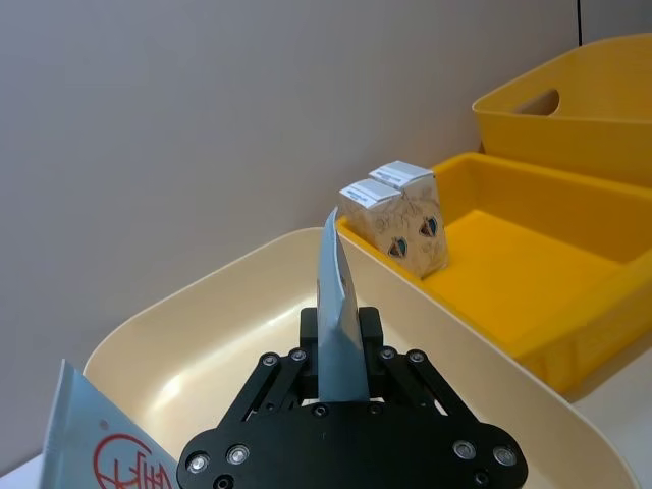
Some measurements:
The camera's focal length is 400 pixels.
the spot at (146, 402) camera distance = 37.0 cm
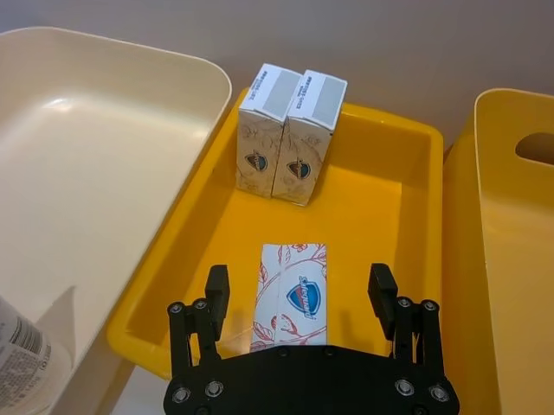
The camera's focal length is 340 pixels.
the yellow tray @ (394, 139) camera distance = 30.4 cm
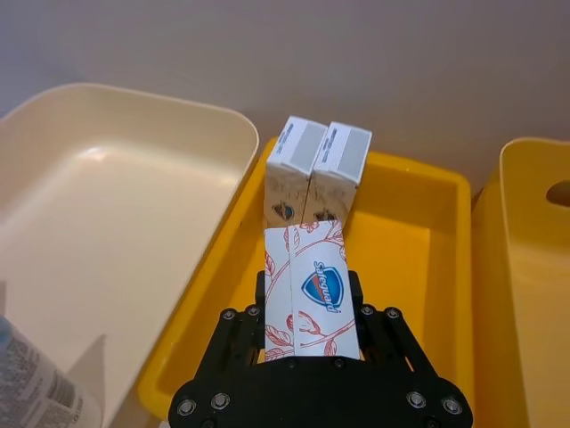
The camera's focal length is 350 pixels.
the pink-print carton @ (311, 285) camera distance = 14.2 cm
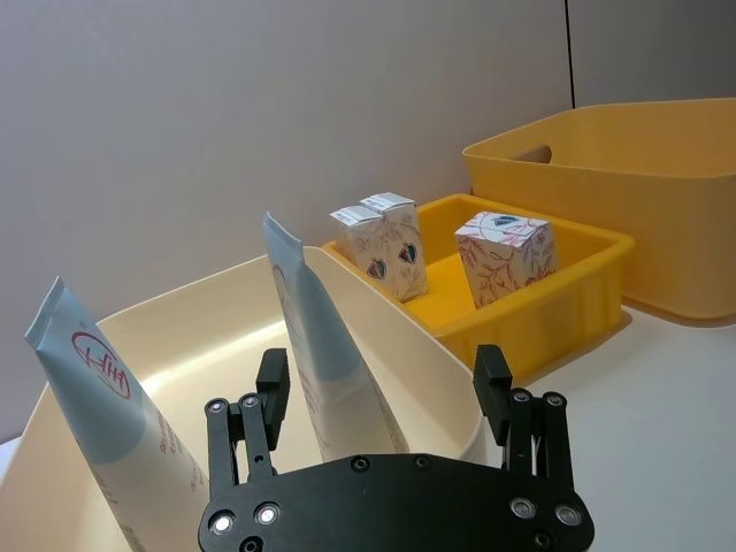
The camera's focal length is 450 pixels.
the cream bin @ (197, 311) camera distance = 46.2 cm
